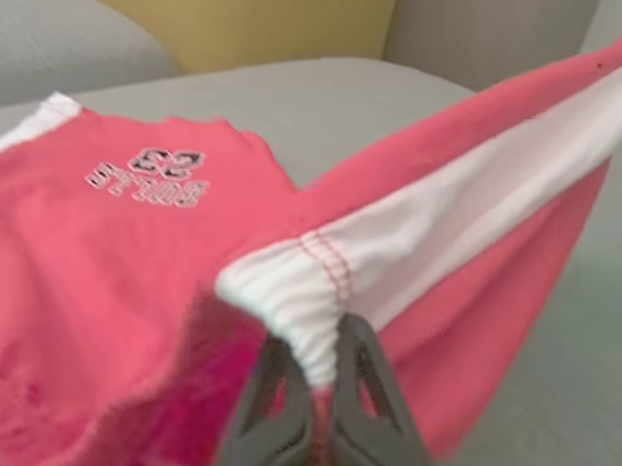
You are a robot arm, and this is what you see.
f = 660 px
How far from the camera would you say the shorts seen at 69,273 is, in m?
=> 0.26 meters
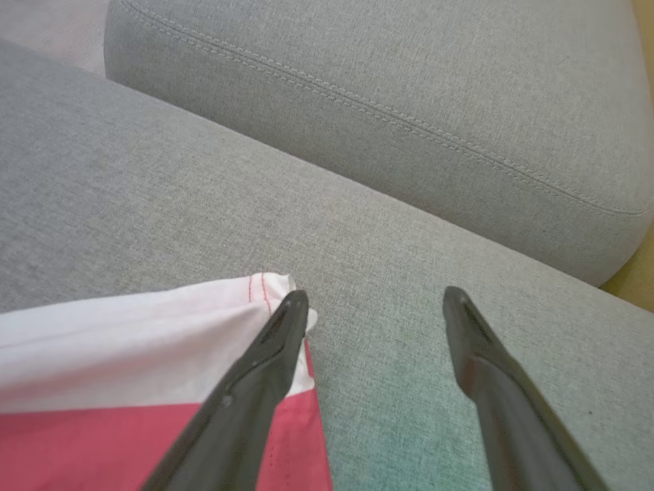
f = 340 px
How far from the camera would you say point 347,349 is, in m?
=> 0.14 meters
